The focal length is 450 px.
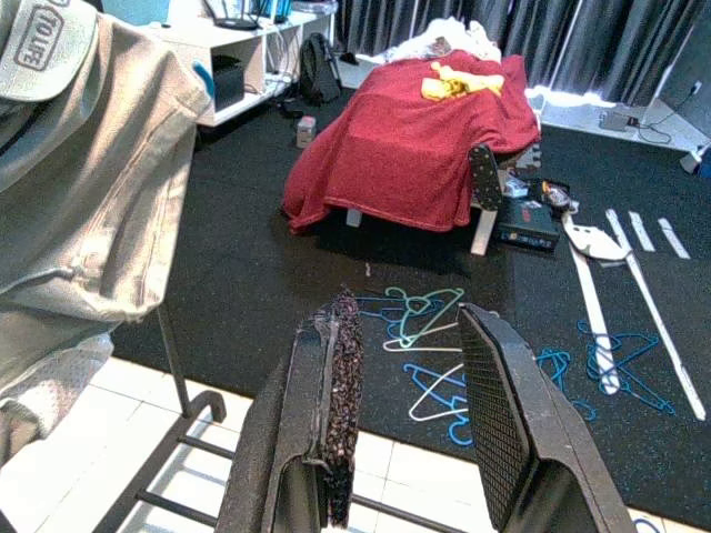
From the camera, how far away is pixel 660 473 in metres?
0.910

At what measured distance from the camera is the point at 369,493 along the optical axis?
2.700 feet

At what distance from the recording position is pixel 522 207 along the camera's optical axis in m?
1.627

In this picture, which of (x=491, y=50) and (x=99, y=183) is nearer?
(x=99, y=183)

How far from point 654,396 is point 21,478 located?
4.299 ft

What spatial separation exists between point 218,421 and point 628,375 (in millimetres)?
968

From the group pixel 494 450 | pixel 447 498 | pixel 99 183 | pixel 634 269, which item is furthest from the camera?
pixel 634 269

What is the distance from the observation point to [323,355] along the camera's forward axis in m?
0.086

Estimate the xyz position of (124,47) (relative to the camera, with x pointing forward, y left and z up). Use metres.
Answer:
(0.258, 0.131, 0.123)

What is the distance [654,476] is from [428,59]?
131.4 cm

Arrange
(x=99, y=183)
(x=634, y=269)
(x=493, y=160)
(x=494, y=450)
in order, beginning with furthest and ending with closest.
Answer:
(x=634, y=269)
(x=493, y=160)
(x=99, y=183)
(x=494, y=450)

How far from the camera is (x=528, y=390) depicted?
0.076m

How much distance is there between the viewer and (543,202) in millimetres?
1759

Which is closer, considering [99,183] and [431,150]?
[99,183]

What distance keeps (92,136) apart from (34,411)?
168 millimetres

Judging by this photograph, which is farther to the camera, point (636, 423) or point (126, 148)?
point (636, 423)

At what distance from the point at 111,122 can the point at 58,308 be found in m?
0.113

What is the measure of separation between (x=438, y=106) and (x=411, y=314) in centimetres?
57.1

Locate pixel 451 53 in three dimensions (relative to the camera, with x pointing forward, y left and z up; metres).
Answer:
(1.478, -0.311, 0.683)

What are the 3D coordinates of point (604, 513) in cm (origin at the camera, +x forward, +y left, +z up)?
(6.2, -3.4, -3.4)

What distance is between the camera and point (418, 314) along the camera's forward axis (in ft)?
3.971

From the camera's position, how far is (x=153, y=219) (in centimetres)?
31.0

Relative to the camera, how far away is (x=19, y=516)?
2.414 feet
